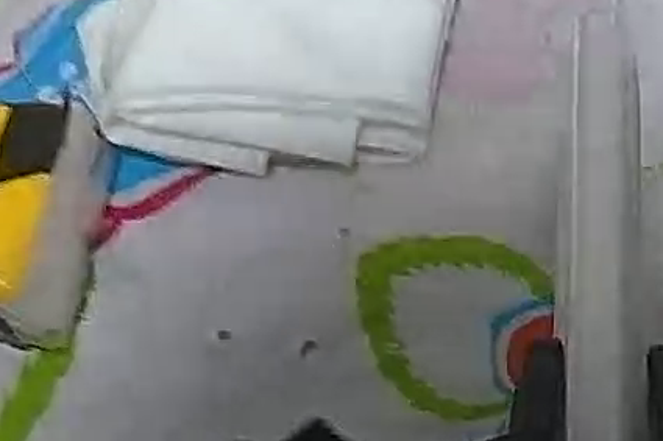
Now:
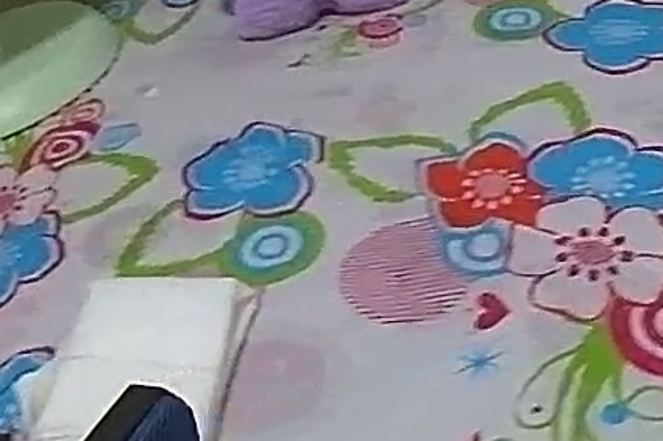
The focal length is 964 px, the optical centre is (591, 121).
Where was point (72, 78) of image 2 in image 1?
out of view
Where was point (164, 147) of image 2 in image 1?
out of view
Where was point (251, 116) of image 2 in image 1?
out of view
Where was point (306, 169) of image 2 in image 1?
out of view
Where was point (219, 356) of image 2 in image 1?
out of view
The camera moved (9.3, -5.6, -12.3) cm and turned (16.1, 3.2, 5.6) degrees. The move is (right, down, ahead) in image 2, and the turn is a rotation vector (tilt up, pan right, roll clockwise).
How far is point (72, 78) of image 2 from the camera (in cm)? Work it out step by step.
In image 1: out of view, so can't triangulate
Estimated depth: about 54.5 cm
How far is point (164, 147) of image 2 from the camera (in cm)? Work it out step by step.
In image 1: out of view, so can't triangulate
Estimated depth: about 48.4 cm
